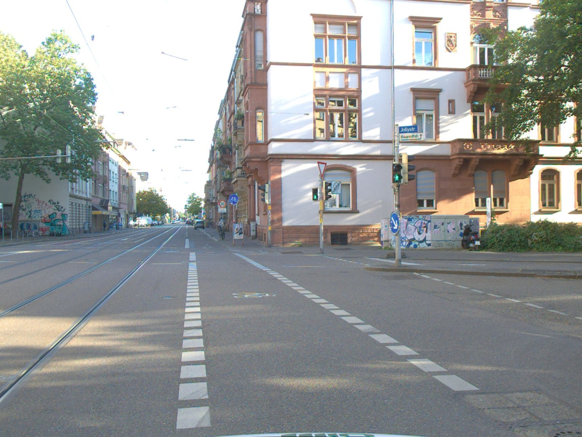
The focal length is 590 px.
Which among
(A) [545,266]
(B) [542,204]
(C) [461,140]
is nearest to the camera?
(A) [545,266]

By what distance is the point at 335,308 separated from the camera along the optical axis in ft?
32.8

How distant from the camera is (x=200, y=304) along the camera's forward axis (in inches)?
410

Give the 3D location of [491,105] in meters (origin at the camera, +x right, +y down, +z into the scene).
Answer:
(12.95, -6.92, 37.68)

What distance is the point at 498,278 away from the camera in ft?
48.2

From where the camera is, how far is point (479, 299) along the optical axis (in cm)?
1130

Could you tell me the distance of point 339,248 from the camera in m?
30.5

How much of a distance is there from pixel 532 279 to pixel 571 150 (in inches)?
729

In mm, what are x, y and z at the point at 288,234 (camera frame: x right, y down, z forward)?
(-150, 823, 32494)

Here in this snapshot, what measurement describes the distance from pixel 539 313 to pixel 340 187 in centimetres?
1908

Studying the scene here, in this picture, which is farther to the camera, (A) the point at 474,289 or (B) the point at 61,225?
(B) the point at 61,225

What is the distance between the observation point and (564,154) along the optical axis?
1394 inches

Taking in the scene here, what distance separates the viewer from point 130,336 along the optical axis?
7.77 meters

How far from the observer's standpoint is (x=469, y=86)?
33.9 meters

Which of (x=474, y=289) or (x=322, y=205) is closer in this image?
(x=474, y=289)

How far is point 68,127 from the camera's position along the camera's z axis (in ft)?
195

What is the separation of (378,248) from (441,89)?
35.1 ft

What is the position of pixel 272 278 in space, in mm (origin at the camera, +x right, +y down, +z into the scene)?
(-478, 1469, 15187)

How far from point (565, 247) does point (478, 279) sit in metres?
13.8

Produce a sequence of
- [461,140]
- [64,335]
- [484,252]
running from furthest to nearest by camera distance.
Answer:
[461,140], [484,252], [64,335]

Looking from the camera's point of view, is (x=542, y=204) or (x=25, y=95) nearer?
(x=542, y=204)

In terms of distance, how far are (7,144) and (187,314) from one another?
62082 mm

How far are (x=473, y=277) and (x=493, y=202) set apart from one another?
21.1 metres
